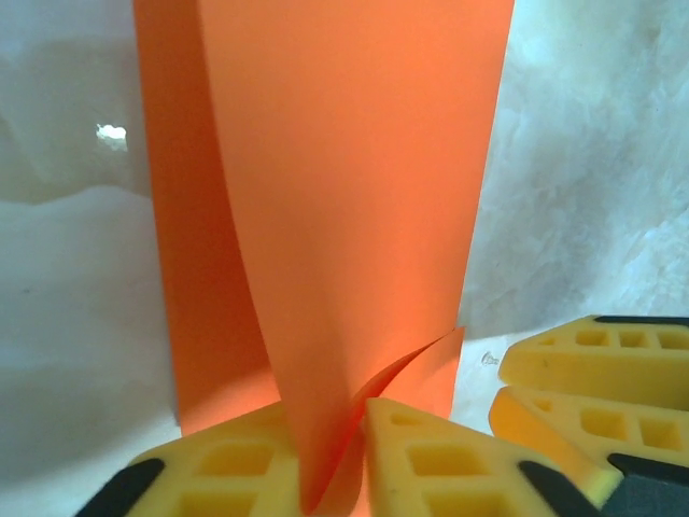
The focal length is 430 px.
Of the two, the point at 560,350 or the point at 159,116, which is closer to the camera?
the point at 159,116

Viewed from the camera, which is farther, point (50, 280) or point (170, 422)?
point (170, 422)

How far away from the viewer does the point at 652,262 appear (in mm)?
267

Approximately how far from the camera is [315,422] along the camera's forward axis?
0.081 metres

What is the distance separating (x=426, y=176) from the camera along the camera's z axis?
11.9 cm

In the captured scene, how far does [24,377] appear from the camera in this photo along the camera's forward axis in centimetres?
7.6

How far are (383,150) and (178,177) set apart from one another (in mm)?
51

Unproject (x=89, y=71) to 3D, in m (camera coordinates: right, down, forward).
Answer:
(-0.040, -0.031, 0.068)

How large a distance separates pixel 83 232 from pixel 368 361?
7.5cm

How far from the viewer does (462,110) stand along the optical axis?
120mm

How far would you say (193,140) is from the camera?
0.258ft

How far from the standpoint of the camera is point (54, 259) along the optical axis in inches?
2.88

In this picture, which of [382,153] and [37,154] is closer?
[37,154]

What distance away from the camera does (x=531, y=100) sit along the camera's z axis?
140 millimetres

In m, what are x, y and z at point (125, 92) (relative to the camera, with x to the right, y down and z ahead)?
(-0.036, -0.029, 0.072)

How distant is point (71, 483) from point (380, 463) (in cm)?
6.7

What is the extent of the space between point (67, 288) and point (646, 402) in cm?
14.8

